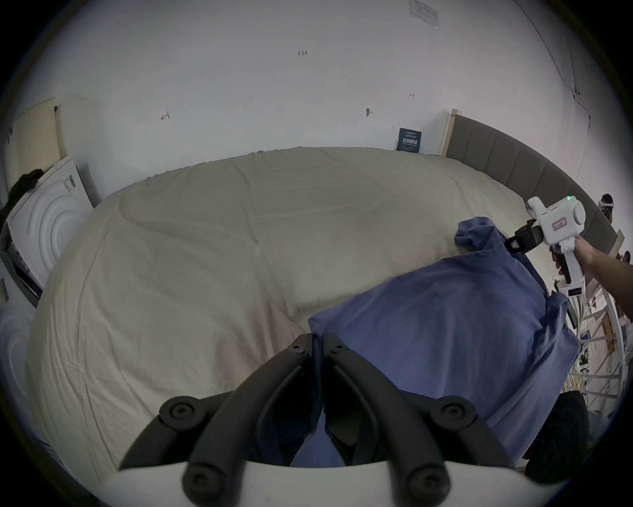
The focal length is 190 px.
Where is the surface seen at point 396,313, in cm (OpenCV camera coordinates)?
(9.2, 6.7, 19.6)

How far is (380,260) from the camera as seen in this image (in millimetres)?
269

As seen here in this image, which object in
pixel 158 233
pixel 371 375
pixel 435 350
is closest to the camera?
pixel 371 375

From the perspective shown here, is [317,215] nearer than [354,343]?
No

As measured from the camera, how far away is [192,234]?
29.6cm

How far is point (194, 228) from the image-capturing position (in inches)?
12.06

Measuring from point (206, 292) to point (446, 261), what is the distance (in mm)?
364

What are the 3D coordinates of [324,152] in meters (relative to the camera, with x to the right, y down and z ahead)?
(0.034, -0.417, 0.698)

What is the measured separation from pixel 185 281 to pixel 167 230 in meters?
0.16

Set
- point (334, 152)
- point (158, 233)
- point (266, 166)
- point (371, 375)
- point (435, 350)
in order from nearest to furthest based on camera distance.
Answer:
point (371, 375)
point (435, 350)
point (158, 233)
point (266, 166)
point (334, 152)

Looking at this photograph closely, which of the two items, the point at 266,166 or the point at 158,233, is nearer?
the point at 158,233

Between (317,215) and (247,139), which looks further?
(247,139)

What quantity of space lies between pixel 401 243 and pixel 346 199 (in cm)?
16.1

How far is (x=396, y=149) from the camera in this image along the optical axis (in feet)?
3.10

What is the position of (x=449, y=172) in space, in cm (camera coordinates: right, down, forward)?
(58.3, -35.7, 63.7)

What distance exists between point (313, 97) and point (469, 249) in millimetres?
866

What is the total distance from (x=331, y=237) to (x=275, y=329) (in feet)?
0.55

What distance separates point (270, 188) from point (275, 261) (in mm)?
244

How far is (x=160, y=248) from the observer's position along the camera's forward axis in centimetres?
26.8

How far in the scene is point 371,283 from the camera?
0.24 m

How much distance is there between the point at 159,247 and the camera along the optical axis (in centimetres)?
26.9

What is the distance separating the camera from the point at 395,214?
1.177 feet

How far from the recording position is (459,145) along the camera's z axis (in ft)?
2.59
